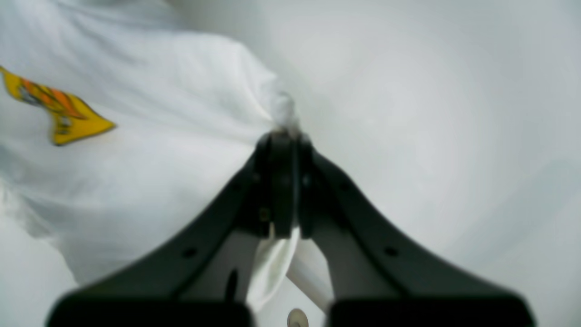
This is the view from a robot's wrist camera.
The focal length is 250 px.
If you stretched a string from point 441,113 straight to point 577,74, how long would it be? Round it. 0.20 meters.
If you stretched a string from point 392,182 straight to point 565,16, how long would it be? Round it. 0.38 meters.
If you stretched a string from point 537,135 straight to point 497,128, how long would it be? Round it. 0.06 meters.
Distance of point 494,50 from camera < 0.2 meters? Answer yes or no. No.
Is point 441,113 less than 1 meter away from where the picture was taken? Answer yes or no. Yes.
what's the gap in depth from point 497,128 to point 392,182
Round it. 0.09 meters.
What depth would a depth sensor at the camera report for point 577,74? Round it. 0.39 meters.
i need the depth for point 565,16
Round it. 0.38 meters.
